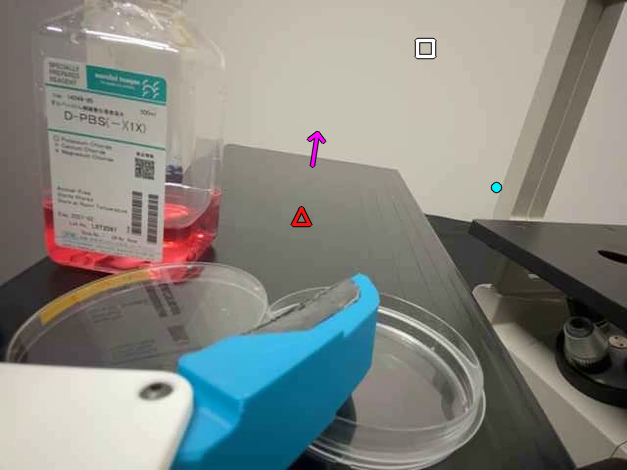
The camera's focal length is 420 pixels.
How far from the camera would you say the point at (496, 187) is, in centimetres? It's about 107.1 cm away.
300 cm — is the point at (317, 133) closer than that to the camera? Yes
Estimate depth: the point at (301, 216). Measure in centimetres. I'd say 36.4 cm.
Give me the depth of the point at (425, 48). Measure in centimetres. Looks like 96.4 cm.
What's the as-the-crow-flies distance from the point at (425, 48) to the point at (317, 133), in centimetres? Roughly 30.5 cm.
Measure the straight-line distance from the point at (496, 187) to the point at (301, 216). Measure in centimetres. Straight line: 85.3 cm.
